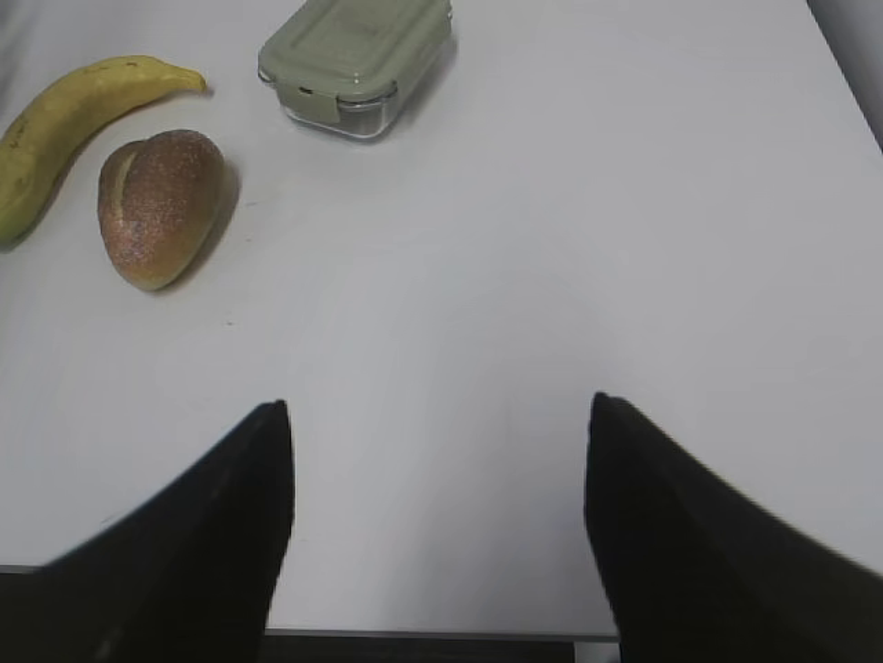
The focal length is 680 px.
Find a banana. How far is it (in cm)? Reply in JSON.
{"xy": [37, 148], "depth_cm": 44.9}
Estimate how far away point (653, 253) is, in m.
0.422
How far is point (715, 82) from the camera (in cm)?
51.6
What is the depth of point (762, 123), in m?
0.488
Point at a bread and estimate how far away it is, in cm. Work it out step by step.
Pixel: (160, 183)
Opposite edges: (152, 291), (165, 132)
Size in pixels = √((165 - 152)² + (291 - 132)²) = 160 px
Physical size ≈ 9.6 cm
Depth = focal length × physical size / size in pixels = 680 × 9.6 / 160 = 40.8 cm
